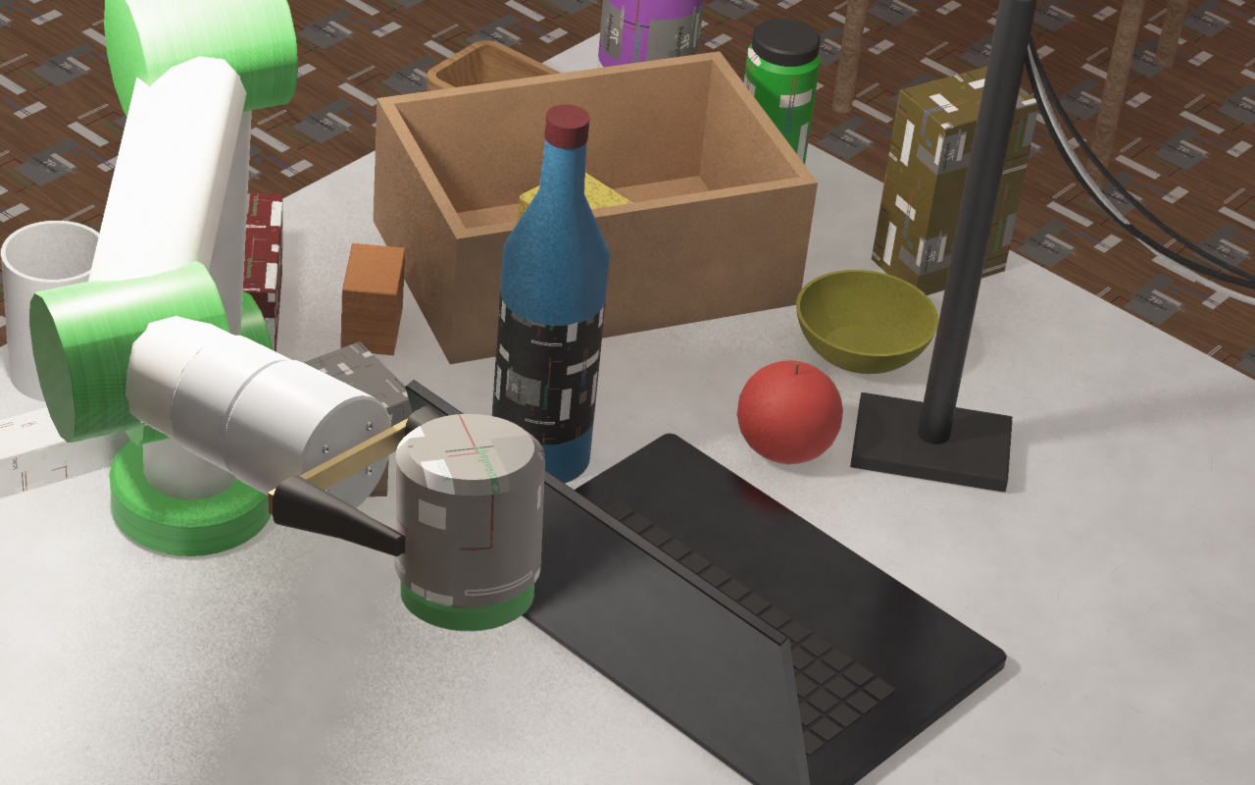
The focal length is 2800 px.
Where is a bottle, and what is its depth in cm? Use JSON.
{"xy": [554, 305], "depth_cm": 196.7}
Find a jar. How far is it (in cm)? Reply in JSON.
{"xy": [469, 521], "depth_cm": 145.0}
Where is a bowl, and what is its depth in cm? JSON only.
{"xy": [866, 320], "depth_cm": 225.4}
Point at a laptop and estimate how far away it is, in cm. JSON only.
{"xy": [721, 651], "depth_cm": 173.9}
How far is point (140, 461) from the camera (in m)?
2.002
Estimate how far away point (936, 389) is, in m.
2.094
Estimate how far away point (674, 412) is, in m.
2.153
